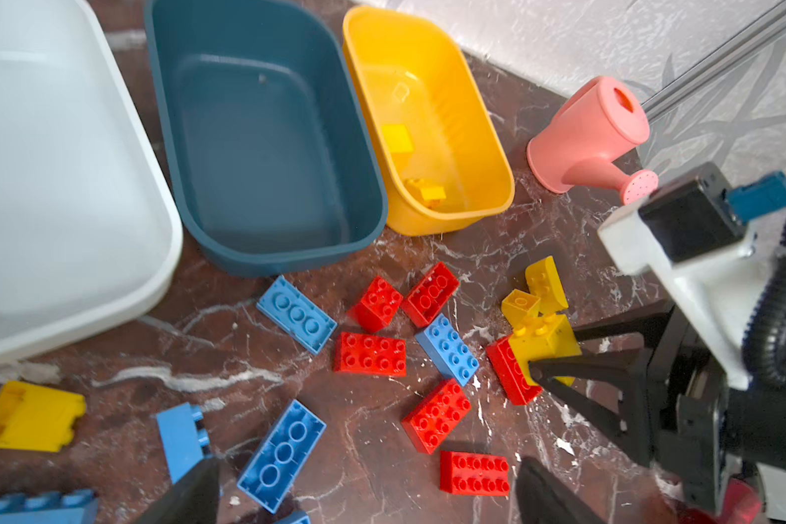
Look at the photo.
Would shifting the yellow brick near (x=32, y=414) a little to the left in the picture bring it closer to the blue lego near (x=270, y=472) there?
no

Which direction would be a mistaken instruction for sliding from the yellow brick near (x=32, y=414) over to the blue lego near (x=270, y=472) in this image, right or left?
left

